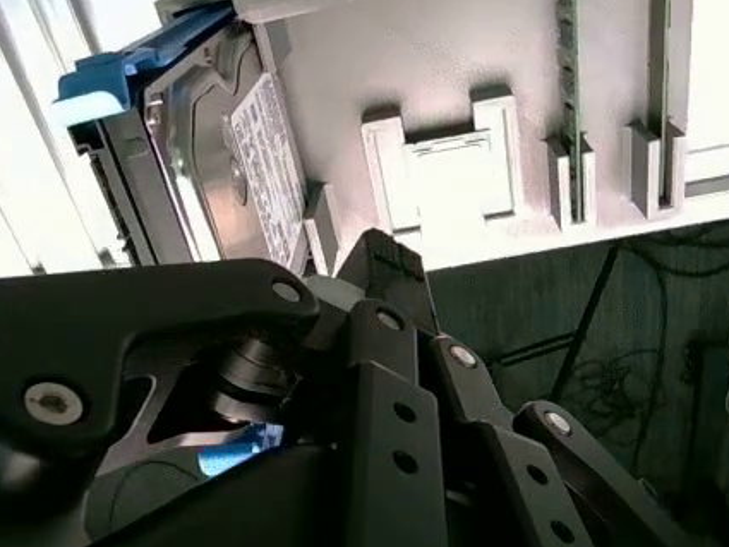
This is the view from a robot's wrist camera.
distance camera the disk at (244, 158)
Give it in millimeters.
~215mm
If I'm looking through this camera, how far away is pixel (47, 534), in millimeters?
~68mm
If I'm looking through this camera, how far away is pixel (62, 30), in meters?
~0.295m
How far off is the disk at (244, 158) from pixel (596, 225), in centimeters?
~18.2cm
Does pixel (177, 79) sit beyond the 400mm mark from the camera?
no
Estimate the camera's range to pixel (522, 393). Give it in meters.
~1.361m
